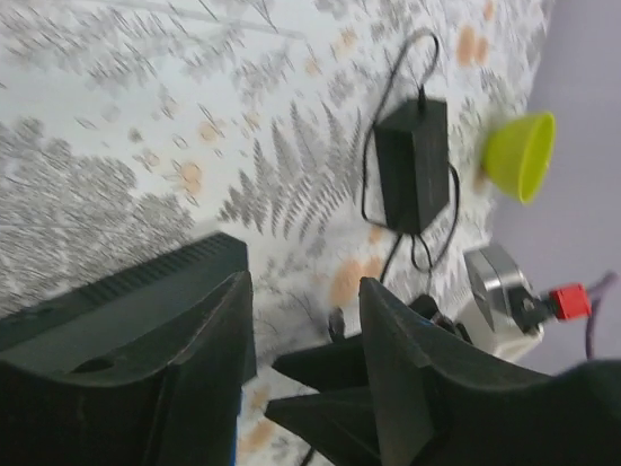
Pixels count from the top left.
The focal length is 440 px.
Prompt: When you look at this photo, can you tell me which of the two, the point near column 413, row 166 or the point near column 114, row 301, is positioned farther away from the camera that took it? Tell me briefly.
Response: The point near column 413, row 166.

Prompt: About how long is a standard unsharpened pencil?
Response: About 19 cm

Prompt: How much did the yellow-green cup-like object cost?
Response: I can't tell from the photo what the yellow-green object cost.

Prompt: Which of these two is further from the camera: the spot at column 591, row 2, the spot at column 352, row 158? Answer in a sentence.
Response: The spot at column 591, row 2, it's more distant.

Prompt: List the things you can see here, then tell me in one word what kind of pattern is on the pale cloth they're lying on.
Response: Floral

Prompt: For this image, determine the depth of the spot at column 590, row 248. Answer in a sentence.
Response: It's 0.615 m away.

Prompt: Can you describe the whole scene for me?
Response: Several objects lie on a pale fabric printed with leaves and flowers, including black box-like items, a black cable, a yellow-green rounded object and something white with a red end. Two dark gripper fingers reach in from the bottom of the view.

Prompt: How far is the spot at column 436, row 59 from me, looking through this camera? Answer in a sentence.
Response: The depth is 0.406 m.

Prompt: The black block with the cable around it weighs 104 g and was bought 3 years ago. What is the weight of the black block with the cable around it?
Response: The black block weighs 104 g.

